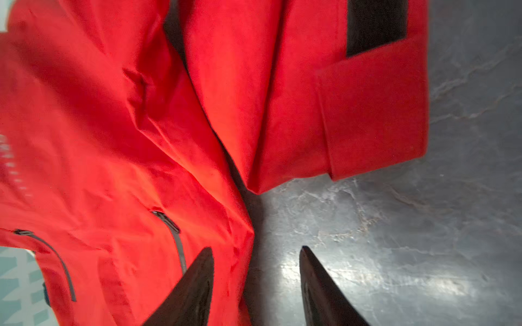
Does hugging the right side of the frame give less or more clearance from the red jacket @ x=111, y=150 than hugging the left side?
more

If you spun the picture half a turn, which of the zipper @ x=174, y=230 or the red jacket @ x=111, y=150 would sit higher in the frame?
the zipper

